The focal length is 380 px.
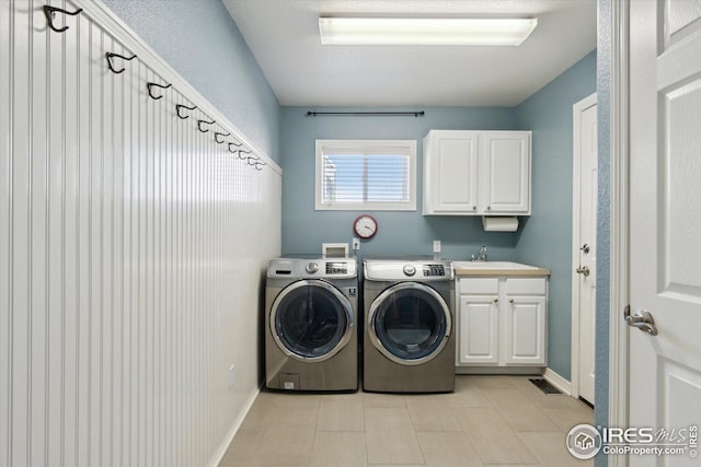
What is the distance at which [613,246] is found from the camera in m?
1.31

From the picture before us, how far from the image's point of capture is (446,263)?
2.88 meters

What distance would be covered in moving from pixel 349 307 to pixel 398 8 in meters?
1.96

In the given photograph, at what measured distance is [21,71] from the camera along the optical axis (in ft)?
2.43

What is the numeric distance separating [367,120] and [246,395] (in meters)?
2.69

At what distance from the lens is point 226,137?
206cm

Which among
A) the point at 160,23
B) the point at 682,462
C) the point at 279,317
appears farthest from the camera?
the point at 279,317

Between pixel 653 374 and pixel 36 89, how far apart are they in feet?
5.82

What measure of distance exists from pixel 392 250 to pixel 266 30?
224 centimetres

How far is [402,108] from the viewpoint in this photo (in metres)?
3.79

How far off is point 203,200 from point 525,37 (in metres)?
2.10

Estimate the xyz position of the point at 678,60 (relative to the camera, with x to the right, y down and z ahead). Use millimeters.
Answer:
(921, -486, 1065)

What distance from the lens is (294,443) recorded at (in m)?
2.13

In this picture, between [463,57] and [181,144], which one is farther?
[463,57]

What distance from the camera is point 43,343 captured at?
2.65 feet

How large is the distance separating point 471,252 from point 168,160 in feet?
10.0

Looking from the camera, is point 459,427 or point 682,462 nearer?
point 682,462

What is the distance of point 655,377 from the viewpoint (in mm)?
1154

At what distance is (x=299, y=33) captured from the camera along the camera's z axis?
240 cm

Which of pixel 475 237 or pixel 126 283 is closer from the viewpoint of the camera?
pixel 126 283

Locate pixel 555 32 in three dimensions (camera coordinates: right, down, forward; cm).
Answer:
(128, -126, 237)

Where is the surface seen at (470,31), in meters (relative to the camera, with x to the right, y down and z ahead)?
(0.72, -1.21, 2.27)

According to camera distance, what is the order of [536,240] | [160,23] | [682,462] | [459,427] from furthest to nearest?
1. [536,240]
2. [459,427]
3. [160,23]
4. [682,462]
